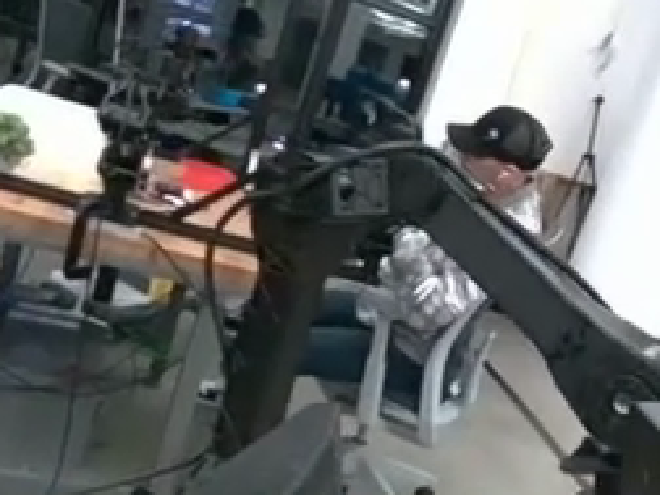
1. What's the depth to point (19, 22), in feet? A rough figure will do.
16ft.
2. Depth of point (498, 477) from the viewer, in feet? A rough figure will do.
Around 11ft.
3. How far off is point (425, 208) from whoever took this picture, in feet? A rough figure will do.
The depth is 2ft.
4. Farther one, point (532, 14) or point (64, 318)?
Point (532, 14) is the more distant one.
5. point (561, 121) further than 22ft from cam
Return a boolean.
False
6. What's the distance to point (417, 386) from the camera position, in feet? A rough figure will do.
Depth: 8ft.
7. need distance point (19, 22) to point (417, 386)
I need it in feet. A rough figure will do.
11ft
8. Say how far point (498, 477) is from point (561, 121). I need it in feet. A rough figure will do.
Close to 9ft.
